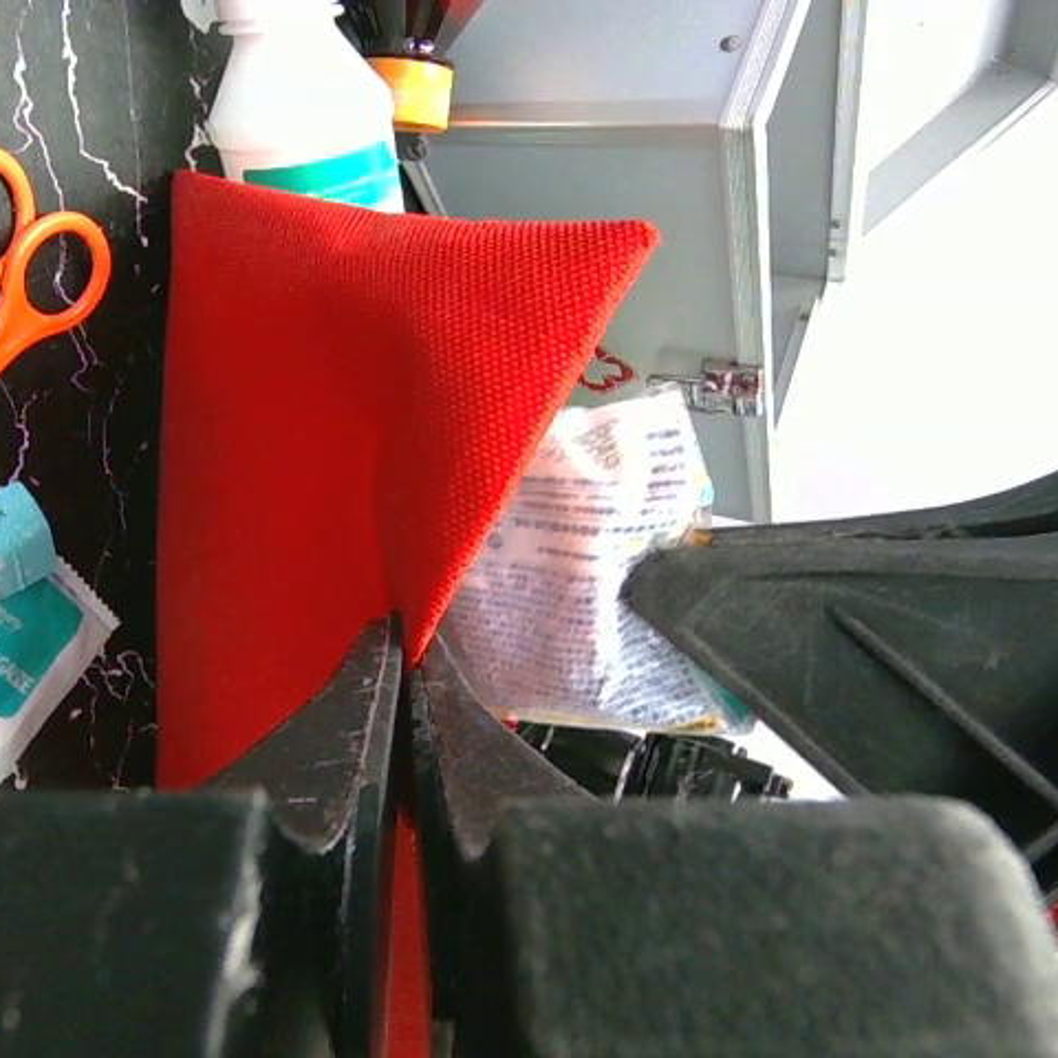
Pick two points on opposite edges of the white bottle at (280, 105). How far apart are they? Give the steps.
Real size ≈ 4.3 cm
Opposite edges: (214, 105), (393, 105)
Apparent size = 393 − 214 = 179 px
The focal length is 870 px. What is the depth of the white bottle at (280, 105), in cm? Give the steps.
Distance = focal length × real size / apparent size = 870 × 4.3 / 179 = 20.9 cm
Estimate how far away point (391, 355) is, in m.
0.136
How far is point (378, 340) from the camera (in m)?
0.139
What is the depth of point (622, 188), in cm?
26.0
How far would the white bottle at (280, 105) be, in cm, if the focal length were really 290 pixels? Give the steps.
Distance = focal length × real size / apparent size = 290 × 4.3 / 179 = 7.0 cm
